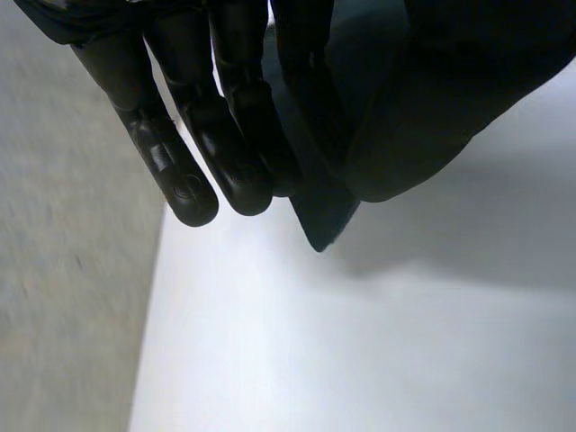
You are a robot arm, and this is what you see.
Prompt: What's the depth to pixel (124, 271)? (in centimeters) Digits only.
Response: 49.9

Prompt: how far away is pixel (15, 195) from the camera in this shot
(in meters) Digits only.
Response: 0.429

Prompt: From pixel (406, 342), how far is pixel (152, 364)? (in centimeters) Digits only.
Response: 39.2

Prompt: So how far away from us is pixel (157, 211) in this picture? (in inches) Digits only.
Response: 20.8

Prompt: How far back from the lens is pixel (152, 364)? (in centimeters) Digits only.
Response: 45.4

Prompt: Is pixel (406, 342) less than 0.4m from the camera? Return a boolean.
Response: true

